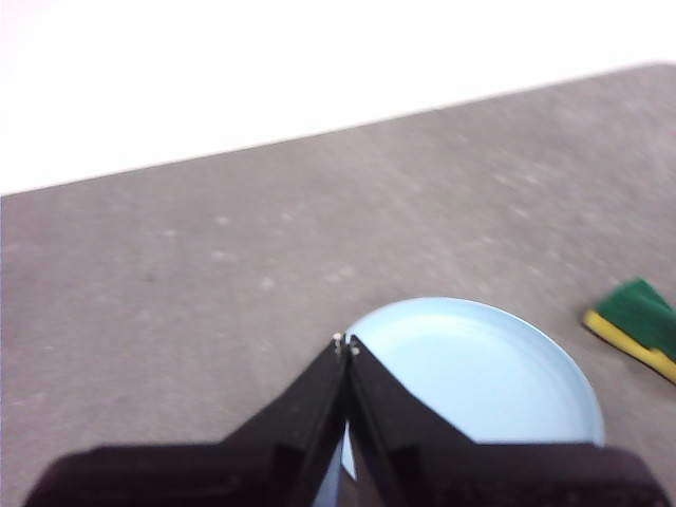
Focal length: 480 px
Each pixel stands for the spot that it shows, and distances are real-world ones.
[INFO] direct distance pixel column 341, row 41–pixel column 98, row 381: 56.4 cm
[INFO] direct distance pixel column 378, row 440–pixel column 73, row 448: 36.6 cm
[INFO] direct distance pixel column 442, row 68–pixel column 534, row 278: 46.1 cm
[INFO] depth gap pixel column 534, row 278 vs pixel column 98, row 381: 8.2 cm
[INFO] depth at pixel column 73, row 448: 35.9 cm
[INFO] farther of pixel column 442, row 68 and pixel column 317, row 416: pixel column 442, row 68
